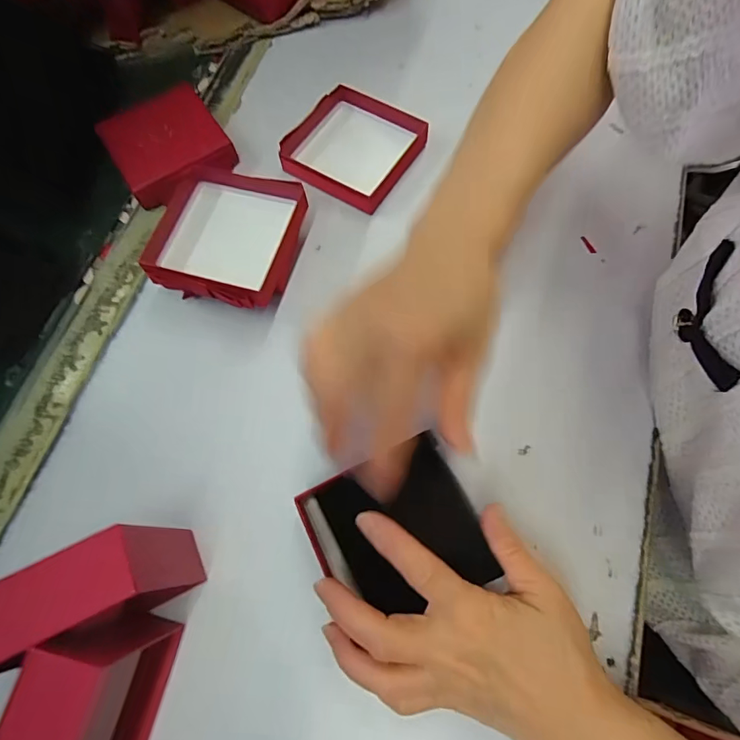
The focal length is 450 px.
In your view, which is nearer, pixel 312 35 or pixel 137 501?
pixel 137 501

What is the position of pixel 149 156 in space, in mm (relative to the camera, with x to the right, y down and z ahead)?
(-182, -176, 374)

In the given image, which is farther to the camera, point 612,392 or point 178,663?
point 612,392

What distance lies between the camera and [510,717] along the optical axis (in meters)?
0.216

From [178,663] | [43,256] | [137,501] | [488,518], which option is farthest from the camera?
[43,256]

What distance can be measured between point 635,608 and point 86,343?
40.8 centimetres

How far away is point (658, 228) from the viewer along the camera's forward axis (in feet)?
1.162

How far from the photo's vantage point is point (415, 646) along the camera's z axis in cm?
21.9

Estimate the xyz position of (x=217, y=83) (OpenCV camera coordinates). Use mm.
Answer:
(-145, -271, 428)

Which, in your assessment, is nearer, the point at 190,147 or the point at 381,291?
the point at 381,291

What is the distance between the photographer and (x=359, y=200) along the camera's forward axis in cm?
36.4

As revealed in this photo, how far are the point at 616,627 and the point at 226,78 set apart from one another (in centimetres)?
54.0

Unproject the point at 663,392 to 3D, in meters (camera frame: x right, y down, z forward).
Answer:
(0.183, 0.014, 0.282)

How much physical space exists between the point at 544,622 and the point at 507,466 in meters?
0.097

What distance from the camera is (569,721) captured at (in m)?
0.206

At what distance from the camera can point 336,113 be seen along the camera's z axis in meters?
0.395

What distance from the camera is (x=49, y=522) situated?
0.957 ft

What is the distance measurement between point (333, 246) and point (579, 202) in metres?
0.199

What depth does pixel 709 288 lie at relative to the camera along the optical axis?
0.752 feet

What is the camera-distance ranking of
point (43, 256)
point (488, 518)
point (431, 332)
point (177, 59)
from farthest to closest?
point (177, 59) > point (43, 256) > point (488, 518) > point (431, 332)

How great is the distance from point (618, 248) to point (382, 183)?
0.192m

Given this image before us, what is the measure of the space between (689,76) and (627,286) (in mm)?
145

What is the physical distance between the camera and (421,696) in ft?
0.739
